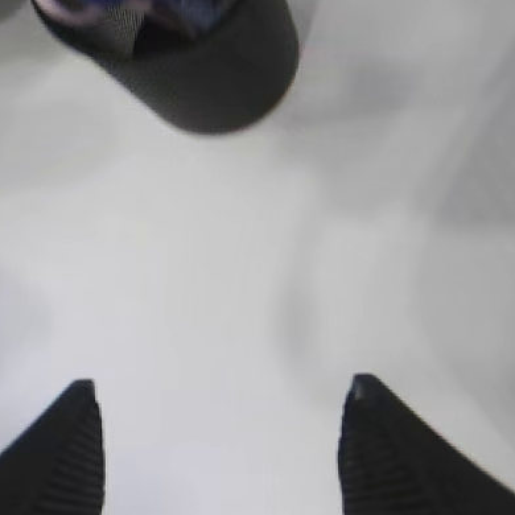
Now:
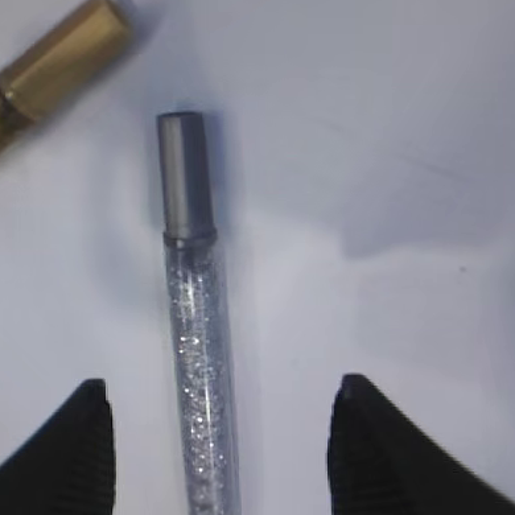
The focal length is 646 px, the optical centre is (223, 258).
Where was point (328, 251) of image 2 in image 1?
out of view
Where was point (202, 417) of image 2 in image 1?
out of view
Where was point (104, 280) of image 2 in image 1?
out of view
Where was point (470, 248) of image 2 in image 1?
out of view
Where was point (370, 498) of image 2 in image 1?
on the gripper
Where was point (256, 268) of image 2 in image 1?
out of view
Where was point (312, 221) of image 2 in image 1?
out of view
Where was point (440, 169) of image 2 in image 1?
out of view
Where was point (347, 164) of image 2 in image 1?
out of view
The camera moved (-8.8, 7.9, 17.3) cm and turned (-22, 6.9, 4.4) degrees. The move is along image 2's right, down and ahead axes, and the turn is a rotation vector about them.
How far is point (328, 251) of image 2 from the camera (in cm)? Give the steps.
Same point in image 1: out of view, so can't triangulate
Estimated depth ≈ 16.9 cm
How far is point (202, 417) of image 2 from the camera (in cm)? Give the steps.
Same point in image 1: out of view, so can't triangulate
Estimated depth ≈ 17.7 cm
